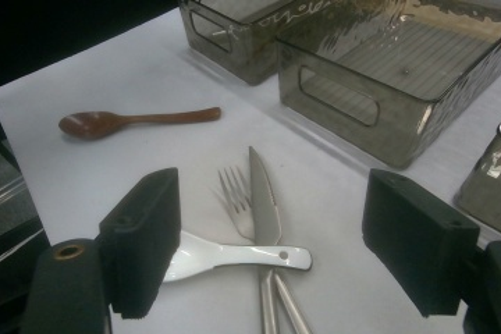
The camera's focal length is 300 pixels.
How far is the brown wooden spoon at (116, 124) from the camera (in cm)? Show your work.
True size ≈ 17.1 cm
Endpoints: (59, 126), (209, 122)
Size in pixels = sqrt((209 - 59)^2 + (126 - 122)^2) = 150 px
Depth = focal length * true size / size in pixels = 300 * 17.1 / 150 = 34.2 cm
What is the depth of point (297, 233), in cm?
23.7
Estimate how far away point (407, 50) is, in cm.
36.5
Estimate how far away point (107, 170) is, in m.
0.307
